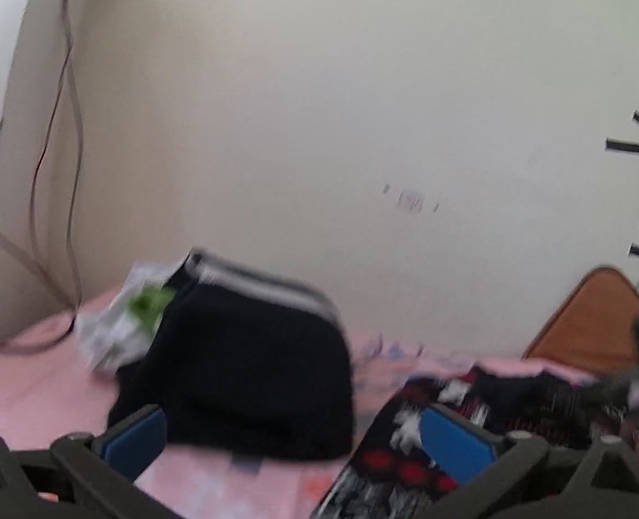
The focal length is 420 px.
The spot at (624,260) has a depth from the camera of 0.572 metres.
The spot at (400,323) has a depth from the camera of 0.611 metres.
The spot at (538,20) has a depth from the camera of 0.516 metres.
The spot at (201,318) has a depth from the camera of 0.328 metres.
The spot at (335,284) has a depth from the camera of 0.610 metres.
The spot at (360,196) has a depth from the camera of 0.589 metres.
